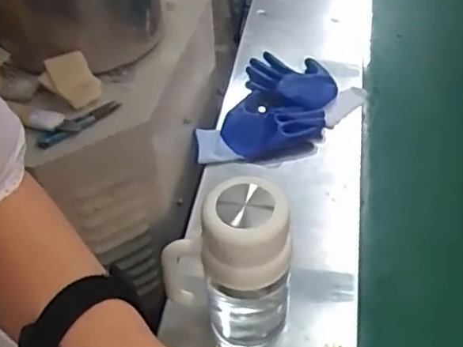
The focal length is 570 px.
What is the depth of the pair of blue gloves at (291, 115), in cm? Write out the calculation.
Edges: (199, 164), (322, 65)
True size ≈ 26.9 cm
Apparent size = √((322 − 199)² + (164 − 65)²) = 158 px
Distance from the camera = focal length × true size ÷ apparent size = 570 × 26.9 ÷ 158 = 97.0 cm
